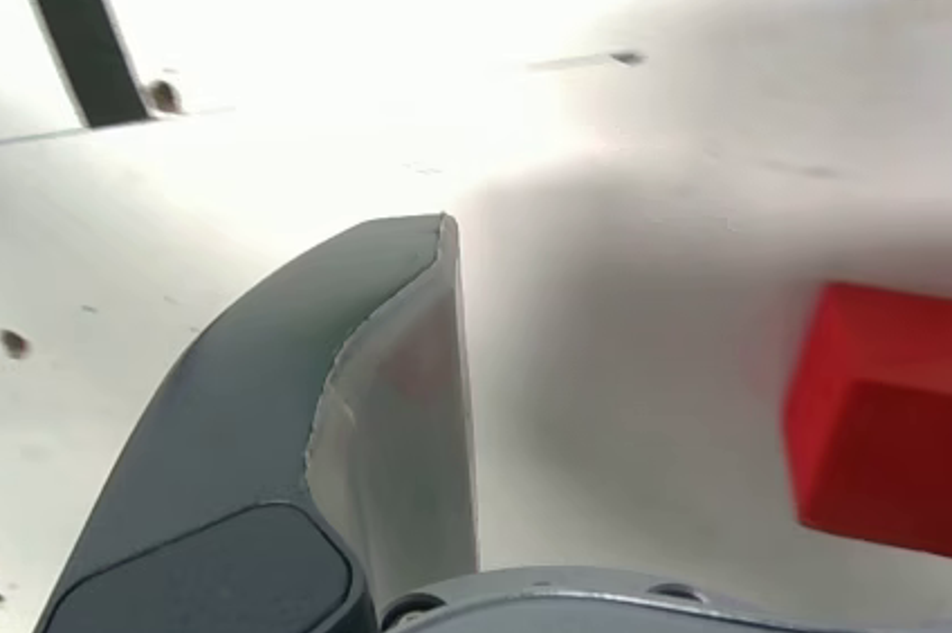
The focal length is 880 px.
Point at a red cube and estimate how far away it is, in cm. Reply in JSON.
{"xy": [928, 411], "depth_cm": 16.6}
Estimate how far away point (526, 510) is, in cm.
25.5
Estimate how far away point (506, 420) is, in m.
0.24
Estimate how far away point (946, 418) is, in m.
0.17
